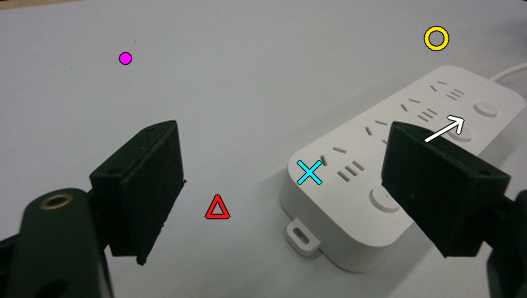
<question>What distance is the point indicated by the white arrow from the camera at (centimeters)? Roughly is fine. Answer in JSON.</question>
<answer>{"value_cm": 19}</answer>
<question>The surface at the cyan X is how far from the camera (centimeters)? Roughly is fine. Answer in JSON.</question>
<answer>{"value_cm": 15}</answer>
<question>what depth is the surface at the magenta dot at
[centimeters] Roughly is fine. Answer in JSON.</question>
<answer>{"value_cm": 28}</answer>
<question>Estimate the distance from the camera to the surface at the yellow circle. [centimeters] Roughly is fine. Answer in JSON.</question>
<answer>{"value_cm": 36}</answer>
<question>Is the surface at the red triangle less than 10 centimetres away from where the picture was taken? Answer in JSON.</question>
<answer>{"value": false}</answer>
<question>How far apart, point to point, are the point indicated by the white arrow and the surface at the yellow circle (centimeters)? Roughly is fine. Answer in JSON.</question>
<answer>{"value_cm": 23}</answer>
